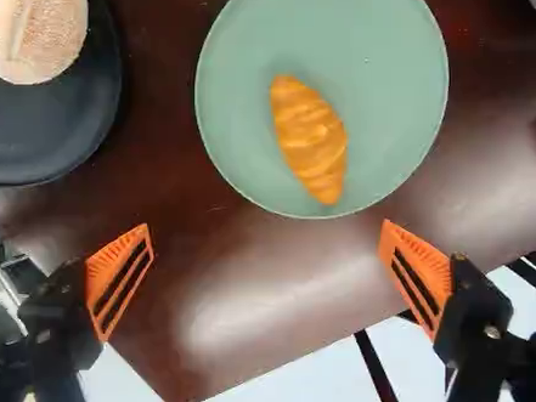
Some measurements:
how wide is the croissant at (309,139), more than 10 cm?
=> No.
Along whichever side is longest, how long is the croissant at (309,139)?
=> Roughly 13.7 cm.
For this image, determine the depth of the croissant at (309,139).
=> Around 27.7 cm.
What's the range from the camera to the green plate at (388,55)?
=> Roughly 29.1 cm.
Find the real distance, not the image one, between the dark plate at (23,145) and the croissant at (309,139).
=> Looks like 29.3 cm.
